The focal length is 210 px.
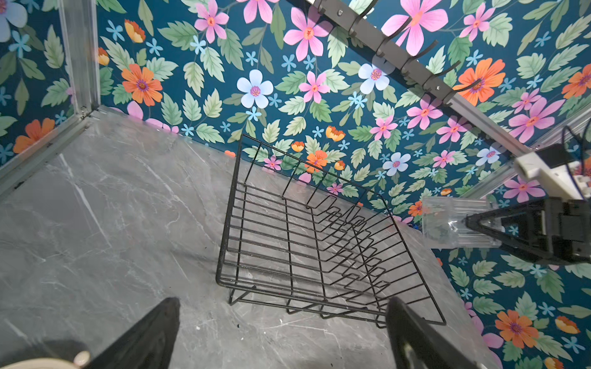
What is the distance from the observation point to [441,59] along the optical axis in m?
0.522

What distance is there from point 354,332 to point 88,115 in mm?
744

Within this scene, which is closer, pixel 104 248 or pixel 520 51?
pixel 104 248

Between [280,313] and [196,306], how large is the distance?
147mm

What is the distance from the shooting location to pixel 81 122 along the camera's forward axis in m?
0.444

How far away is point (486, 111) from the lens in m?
0.624

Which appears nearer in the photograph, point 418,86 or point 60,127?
point 60,127

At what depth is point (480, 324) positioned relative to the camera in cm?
70.8

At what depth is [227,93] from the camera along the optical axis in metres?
0.524

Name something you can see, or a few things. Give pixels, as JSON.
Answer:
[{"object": "clear glass", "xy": [448, 223]}]

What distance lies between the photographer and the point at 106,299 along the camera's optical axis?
0.881ft

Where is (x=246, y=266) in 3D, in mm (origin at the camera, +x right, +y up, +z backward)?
(-95, -145, -394)

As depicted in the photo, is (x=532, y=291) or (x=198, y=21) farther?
(x=532, y=291)

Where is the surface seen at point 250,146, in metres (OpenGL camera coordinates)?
(-0.136, 0.105, -0.621)

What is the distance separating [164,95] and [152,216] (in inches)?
11.85

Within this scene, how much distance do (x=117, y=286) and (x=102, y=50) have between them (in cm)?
46.8

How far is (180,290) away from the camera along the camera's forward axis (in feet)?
1.054

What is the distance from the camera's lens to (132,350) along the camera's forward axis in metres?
0.062
